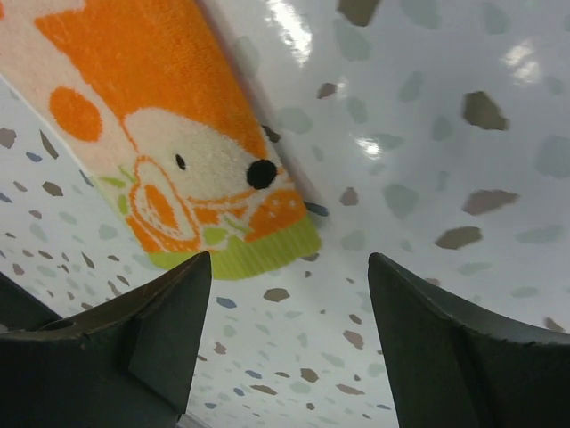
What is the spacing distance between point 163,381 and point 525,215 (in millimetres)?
151

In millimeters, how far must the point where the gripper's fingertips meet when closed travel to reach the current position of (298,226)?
32

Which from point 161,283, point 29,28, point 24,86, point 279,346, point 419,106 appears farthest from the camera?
point 279,346

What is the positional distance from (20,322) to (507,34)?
0.511m

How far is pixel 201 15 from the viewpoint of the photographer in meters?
0.132

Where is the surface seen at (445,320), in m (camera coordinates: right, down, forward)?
(0.035, 0.023, 0.078)

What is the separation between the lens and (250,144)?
15.7cm

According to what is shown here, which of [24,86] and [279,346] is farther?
[279,346]

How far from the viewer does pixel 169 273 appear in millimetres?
119

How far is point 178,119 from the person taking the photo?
15.9 cm

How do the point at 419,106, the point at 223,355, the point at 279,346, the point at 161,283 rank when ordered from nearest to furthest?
1. the point at 161,283
2. the point at 419,106
3. the point at 279,346
4. the point at 223,355

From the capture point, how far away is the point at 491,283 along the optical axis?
0.175 m

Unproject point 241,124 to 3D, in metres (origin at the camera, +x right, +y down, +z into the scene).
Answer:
(-0.022, -0.041, 0.152)

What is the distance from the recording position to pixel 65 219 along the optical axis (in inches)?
9.91

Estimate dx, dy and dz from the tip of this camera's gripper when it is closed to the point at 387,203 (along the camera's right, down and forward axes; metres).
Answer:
(0.046, -0.025, 0.015)

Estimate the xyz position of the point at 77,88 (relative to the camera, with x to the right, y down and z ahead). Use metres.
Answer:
(-0.108, -0.065, 0.173)

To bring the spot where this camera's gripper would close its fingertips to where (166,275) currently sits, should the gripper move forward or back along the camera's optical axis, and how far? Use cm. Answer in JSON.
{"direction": "back", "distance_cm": 3.4}

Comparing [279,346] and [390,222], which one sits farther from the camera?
[279,346]

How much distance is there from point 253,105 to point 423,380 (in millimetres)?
122

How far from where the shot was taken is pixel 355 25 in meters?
0.122

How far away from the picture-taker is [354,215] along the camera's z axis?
0.571 feet

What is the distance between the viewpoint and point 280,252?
0.619 feet

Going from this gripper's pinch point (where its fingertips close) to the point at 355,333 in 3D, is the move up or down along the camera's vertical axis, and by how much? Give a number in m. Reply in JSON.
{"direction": "down", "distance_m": 0.059}

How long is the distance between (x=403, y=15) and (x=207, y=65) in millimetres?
76

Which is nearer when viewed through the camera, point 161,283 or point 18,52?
point 161,283

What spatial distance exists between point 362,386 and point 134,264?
7.88 inches

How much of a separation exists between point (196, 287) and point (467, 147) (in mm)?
117
